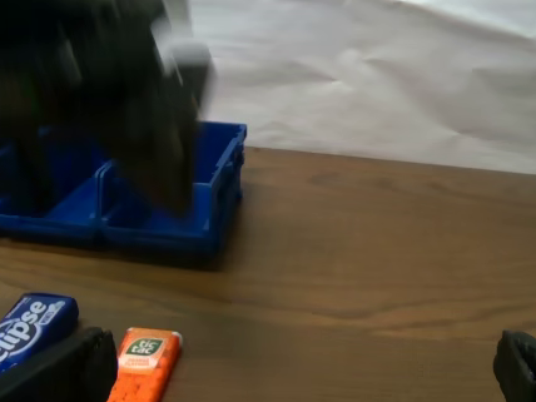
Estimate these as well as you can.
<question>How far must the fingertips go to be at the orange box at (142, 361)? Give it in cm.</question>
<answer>20.7 cm</answer>
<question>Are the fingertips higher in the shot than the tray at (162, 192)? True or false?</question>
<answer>false</answer>
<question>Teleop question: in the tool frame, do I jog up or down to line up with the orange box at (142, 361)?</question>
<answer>down</answer>
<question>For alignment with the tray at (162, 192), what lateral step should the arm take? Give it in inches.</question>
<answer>left: 2.4 in</answer>
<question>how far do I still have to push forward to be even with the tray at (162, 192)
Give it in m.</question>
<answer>0.071 m</answer>
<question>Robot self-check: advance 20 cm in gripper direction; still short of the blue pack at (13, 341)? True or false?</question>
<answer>false</answer>
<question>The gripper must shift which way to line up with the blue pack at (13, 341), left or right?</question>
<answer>left</answer>
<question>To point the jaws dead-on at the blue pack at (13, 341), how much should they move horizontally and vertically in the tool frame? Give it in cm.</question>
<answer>left: 19.0 cm / down: 12.3 cm</answer>
